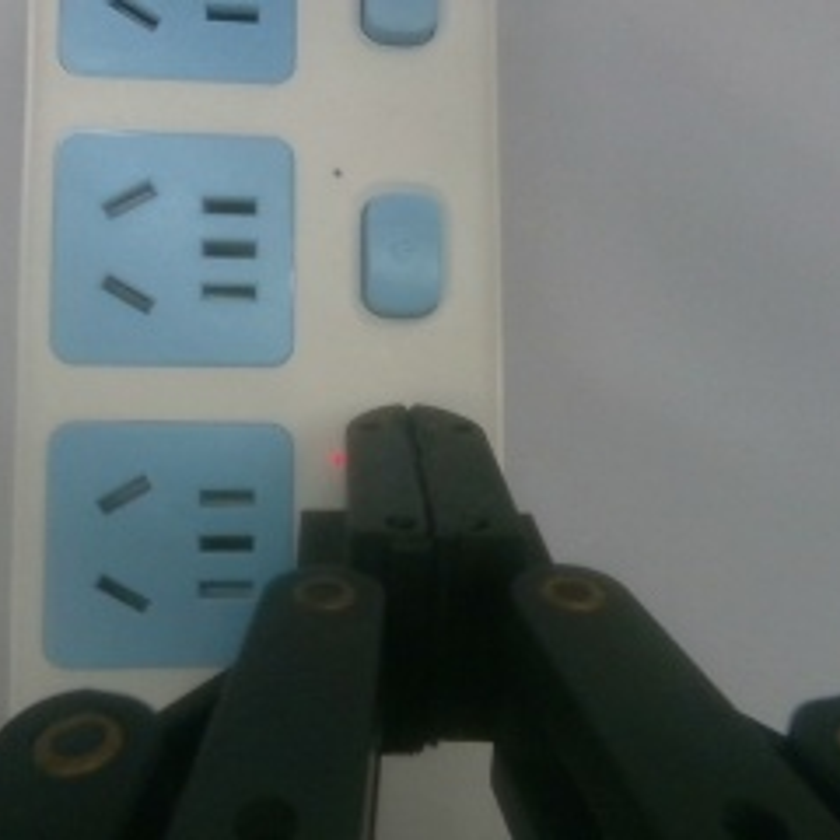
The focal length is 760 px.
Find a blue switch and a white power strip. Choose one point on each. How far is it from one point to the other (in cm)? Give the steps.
Blue switch: at (404, 271), depth: about 11.1 cm
White power strip: at (260, 250), depth: about 11.0 cm
Difference across the image: about 2.1 cm
Depth difference = 11.1 - 11.0 = 0.1 cm
Distance = sqrt(difference across the image^2 + depth difference^2) = sqrt(2.1^2 + 0.1^2) = 2.1 cm
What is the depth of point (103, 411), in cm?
10.6
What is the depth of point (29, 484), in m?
0.104
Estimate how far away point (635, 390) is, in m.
0.146
